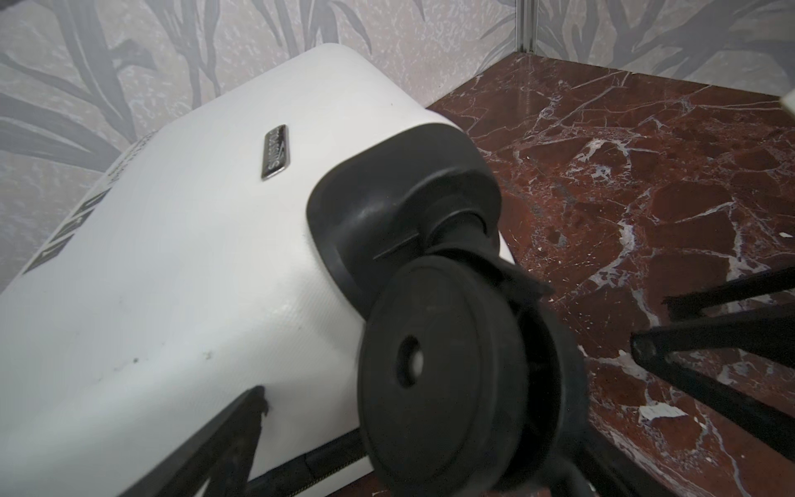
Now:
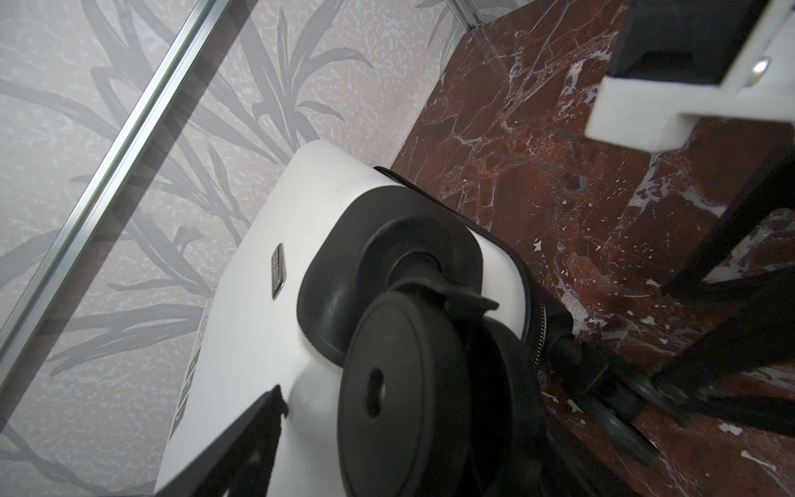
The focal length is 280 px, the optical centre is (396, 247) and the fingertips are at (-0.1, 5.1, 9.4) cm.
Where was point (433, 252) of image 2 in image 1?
[486, 222]
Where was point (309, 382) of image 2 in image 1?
[302, 288]
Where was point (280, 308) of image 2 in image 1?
[276, 192]
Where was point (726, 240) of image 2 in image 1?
[669, 344]
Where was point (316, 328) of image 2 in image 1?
[329, 233]
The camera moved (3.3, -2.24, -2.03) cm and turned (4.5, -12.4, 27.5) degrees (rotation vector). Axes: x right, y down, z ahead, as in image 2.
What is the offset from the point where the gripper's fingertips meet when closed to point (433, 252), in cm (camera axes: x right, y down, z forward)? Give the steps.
Same point in image 1: (486, 222)
Lens distortion: small
Corrected for the turn = (486, 222) rotated by (-4.5, 12.4, -27.5) degrees = (536, 185)
Shift in x = 536 - 433 = 103 px
Pixels from centre = 536 - 396 = 140 px
Depth = (focal length × move right - pixels from centre × move ahead) / shift = (280 × 3.3 - 140 × (-2.03)) / 103 = (924 - (-284.2)) / 103 = 1208.2 / 103 = 11.7 cm
Right of the camera = (x - centre x) × depth / focal length = (433 - 396) × 11.7 / 280 = 1.5 cm
Down from the camera = (y - centre y) × depth / focal length = (252 - 247) × 11.7 / 280 = 0.2 cm
Offset = (right, down, depth) - fingertips = (1.5, 0.2, 11.7) - (-0.1, 5.1, 9.4) = (1.6, -4.9, 2.3) cm
Between the fingers? no
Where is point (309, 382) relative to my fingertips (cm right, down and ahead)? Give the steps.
Same point in image 1: (302, 288)
Lens distortion: small
Corrected for the turn = (302, 288) rotated by (-4.5, 12.4, -27.5) degrees = (396, 332)
Shift in x = 396 - 309 = 87 px
Pixels from centre = 396 - 396 = 0 px
Depth = (focal length × move right - pixels from centre × move ahead) / shift = (280 × 3.3 - 0 × (-2.03)) / 87 = (924 - 0) / 87 = 924 / 87 = 10.6 cm
Right of the camera ≈ -3.3 cm
Down from the camera ≈ 4.8 cm
Offset = (right, down, depth) - fingertips = (-3.3, 4.8, 10.6) - (-0.1, 5.1, 9.4) = (-3.2, -0.3, 1.2) cm
Between the fingers? maybe
